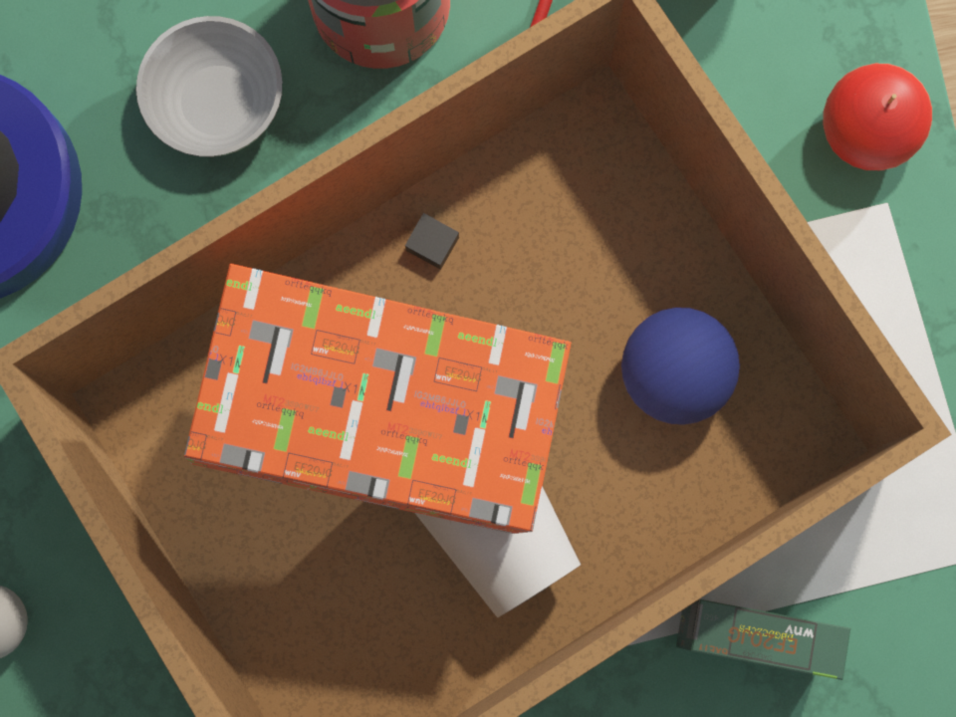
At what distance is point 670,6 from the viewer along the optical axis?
956 millimetres

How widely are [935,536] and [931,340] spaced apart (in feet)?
0.382

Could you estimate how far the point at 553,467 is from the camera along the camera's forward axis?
90.8 centimetres

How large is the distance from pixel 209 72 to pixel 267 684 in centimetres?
37.0

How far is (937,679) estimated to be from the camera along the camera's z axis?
892 mm

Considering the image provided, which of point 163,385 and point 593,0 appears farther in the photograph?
point 163,385

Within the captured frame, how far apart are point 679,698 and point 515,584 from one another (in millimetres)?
135

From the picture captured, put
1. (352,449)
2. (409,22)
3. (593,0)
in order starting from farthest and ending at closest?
1. (409,22)
2. (593,0)
3. (352,449)

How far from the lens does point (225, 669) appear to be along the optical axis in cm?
86.0

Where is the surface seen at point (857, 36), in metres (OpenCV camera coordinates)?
(0.234, -0.198, 0.952)

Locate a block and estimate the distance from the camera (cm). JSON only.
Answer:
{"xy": [432, 241], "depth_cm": 91.5}

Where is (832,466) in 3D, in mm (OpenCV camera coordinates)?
(208, 63, 907)

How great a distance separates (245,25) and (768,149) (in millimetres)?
324

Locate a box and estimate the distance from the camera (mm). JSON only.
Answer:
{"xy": [377, 401], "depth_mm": 767}

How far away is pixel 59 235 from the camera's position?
91.2 centimetres

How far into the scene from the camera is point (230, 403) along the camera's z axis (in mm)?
758

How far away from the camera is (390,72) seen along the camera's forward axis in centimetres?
95.0

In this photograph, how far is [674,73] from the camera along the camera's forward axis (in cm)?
83.5

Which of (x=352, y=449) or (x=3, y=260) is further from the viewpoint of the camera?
(x=3, y=260)
